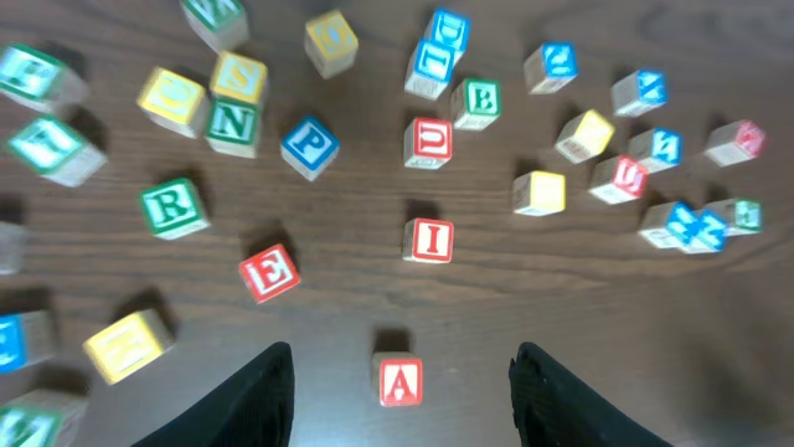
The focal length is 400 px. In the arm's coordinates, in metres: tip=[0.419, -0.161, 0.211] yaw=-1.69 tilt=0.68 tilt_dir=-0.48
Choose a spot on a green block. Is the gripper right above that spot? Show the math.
Green block: at (31, 70)
Where the gripper would land: (318, 317)
Offset right in the image ~ -0.181 m
Offset up in the image ~ 0.148 m
Image right, in the arm's axes = (cos(yaw), sin(yaw)) = (cos(-1.69), sin(-1.69)) = (-0.119, -0.993)
Image up, in the arm's axes = (-sin(yaw), cos(yaw)) = (0.993, -0.119)
Move = offset right * image right + offset up * image up = -0.181 * (-0.119, -0.993) + 0.148 * (0.993, -0.119) = (0.169, 0.162) m
Goal = tip + move = (0.419, -0.161) + (0.169, 0.162) = (0.588, 0.001) m
Length of the move = sqrt(0.169**2 + 0.162**2) = 0.234 m
Lined up (within 0.02 m)? 0.234 >= 0.02, so no
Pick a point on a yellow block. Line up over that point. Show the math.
Yellow block: at (171, 94)
Where the gripper would land: (318, 317)
Offset right in the image ~ -0.105 m
Offset up in the image ~ 0.143 m
Image right, in the arm's axes = (cos(yaw), sin(yaw)) = (cos(-1.69), sin(-1.69)) = (-0.119, -0.993)
Image up, in the arm's axes = (-sin(yaw), cos(yaw)) = (0.993, -0.119)
Move = offset right * image right + offset up * image up = -0.105 * (-0.119, -0.993) + 0.143 * (0.993, -0.119) = (0.154, 0.087) m
Goal = tip + move = (0.419, -0.161) + (0.154, 0.087) = (0.573, -0.074) m
Length of the move = sqrt(0.154**2 + 0.087**2) = 0.177 m
Lined up already (within 0.02 m)? 0.177 >= 0.02, so no
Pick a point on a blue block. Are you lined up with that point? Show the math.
Blue block: at (13, 335)
Where the gripper would land: (318, 317)
Offset right in the image ~ -0.170 m
Offset up in the image ~ -0.008 m
Image right, in the arm's axes = (cos(yaw), sin(yaw)) = (cos(-1.69), sin(-1.69)) = (-0.119, -0.993)
Image up, in the arm's axes = (-sin(yaw), cos(yaw)) = (0.993, -0.119)
Move = offset right * image right + offset up * image up = -0.170 * (-0.119, -0.993) + (-0.008) * (0.993, -0.119) = (0.012, 0.170) m
Goal = tip + move = (0.419, -0.161) + (0.012, 0.170) = (0.431, 0.009) m
Length of the move = sqrt(0.012**2 + 0.170**2) = 0.170 m
Lined up (within 0.02 m)? 0.170 >= 0.02, so no
